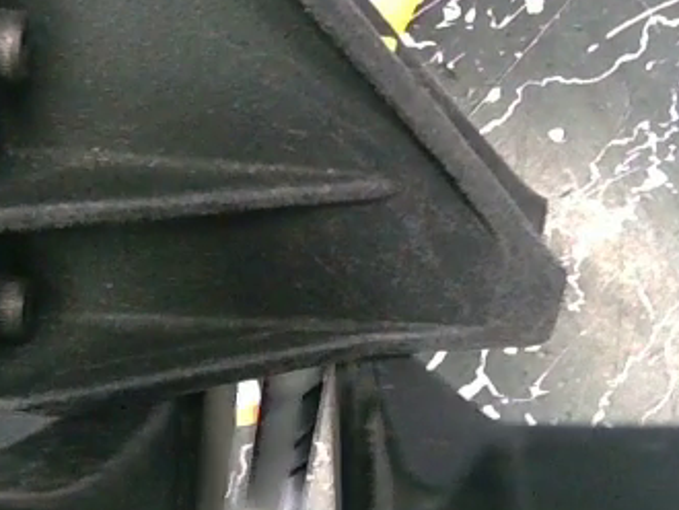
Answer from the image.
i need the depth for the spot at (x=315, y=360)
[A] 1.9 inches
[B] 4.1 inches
[B] 4.1 inches
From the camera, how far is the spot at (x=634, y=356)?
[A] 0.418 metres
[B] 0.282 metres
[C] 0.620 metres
[B] 0.282 metres
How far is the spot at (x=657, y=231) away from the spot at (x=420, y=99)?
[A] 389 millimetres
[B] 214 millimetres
[B] 214 millimetres
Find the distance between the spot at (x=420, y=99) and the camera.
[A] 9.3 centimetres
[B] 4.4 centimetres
[A] 9.3 centimetres
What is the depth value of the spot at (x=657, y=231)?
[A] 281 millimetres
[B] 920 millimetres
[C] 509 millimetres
[A] 281 millimetres
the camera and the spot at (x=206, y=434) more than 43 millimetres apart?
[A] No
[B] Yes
[B] Yes
